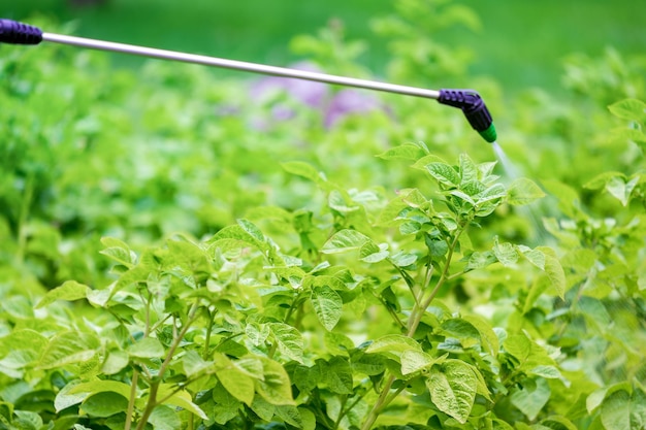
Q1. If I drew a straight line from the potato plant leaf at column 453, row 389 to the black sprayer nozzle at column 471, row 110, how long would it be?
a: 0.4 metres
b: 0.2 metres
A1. a: 0.4 metres

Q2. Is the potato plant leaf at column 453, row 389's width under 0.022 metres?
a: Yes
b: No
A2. b: No

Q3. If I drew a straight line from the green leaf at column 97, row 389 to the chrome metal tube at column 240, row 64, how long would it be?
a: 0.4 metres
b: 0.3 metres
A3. a: 0.4 metres

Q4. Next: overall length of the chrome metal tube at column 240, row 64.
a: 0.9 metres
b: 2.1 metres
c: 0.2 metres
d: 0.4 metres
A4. d: 0.4 metres

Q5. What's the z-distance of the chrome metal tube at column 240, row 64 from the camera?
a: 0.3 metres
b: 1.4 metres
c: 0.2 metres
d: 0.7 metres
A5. b: 1.4 metres

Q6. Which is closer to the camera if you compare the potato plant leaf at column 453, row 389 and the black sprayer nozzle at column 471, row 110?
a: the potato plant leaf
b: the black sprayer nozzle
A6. a: the potato plant leaf

